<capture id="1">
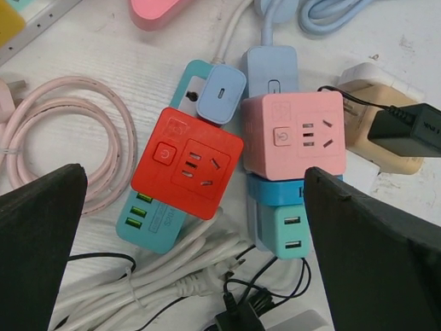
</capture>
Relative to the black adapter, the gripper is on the left.
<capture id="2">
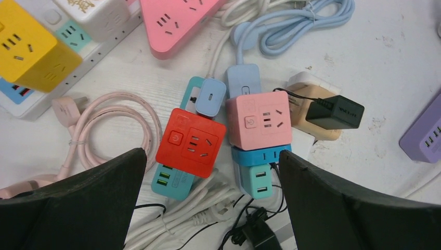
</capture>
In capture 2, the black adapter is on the right.
